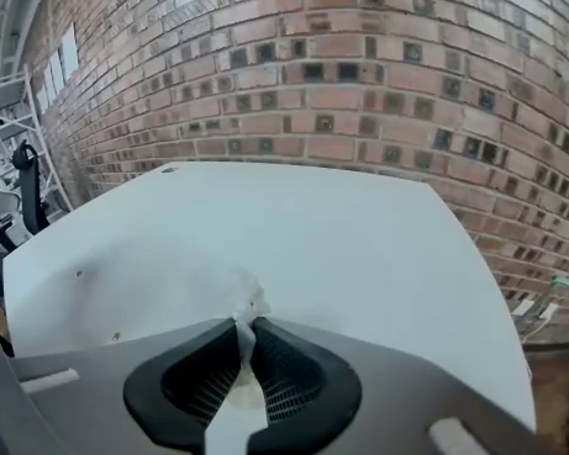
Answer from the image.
At what distance from the camera does the spot at pixel (112, 269) appear, in mm? -> 161
At what distance from the camera does the spot at pixel (214, 306) appear, in mm? -> 145
At what distance from the camera does the spot at pixel (161, 164) appear, in mm? -> 619
At what distance from the camera does the spot at pixel (183, 77) appear, in mm? -> 413
At what distance from the camera does the spot at pixel (301, 310) appear, in mm? -> 149
